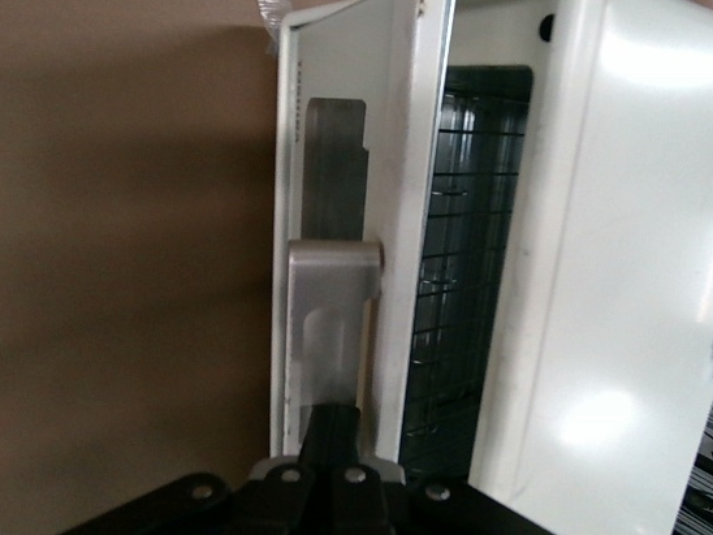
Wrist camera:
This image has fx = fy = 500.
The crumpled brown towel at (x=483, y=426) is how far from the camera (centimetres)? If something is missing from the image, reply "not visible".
not visible
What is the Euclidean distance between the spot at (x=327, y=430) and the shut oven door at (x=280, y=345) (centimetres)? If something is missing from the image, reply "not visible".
not visible
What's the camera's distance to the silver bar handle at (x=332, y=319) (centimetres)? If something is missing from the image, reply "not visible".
14.1 centimeters
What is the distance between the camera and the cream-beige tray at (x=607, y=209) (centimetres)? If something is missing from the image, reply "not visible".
not visible
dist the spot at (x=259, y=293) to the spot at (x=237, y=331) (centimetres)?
2.8 centimeters
